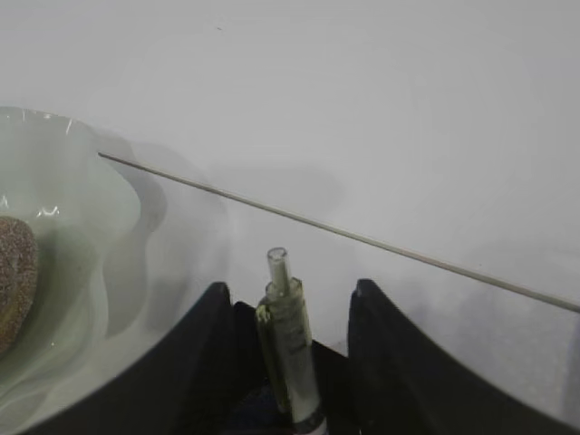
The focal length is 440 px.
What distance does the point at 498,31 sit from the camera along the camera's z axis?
1.290 feet

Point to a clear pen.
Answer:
[290, 341]

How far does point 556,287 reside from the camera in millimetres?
259

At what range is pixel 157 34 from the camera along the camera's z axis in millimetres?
416

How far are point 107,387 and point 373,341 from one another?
0.051m

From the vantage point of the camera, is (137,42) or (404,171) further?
(137,42)

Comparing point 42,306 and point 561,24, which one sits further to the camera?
point 561,24

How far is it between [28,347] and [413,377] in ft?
0.813

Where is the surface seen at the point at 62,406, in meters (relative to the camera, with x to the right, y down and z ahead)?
(-0.121, 0.109, 0.236)

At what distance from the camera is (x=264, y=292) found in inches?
10.48

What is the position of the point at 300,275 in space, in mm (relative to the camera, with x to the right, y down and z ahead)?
(5, 46, 271)

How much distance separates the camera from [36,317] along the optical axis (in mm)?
259

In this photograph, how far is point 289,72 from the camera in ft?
1.239

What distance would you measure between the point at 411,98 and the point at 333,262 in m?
0.158

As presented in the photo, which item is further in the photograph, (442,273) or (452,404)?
(442,273)

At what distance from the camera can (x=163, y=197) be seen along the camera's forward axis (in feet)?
1.019

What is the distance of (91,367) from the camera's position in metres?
0.247

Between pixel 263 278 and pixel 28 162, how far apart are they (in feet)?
0.557
